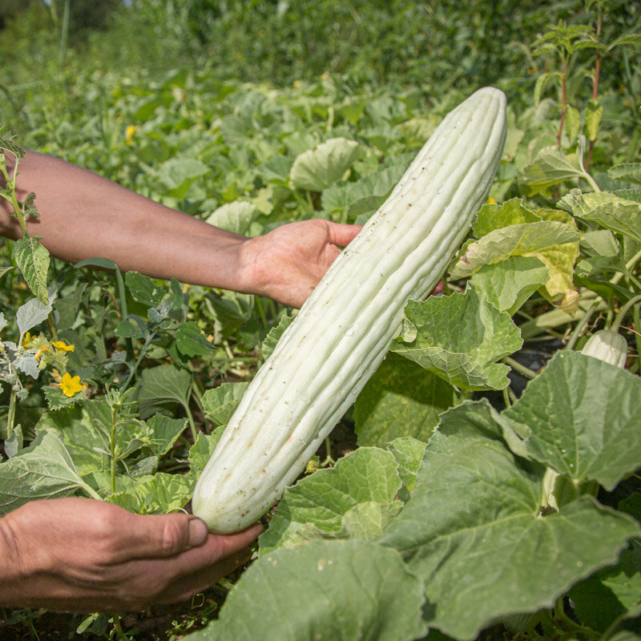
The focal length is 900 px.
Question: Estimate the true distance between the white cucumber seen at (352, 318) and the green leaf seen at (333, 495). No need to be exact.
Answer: 0.16 metres

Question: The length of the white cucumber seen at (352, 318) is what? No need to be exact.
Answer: 0.47 metres

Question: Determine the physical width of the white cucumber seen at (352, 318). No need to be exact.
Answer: 0.08 metres

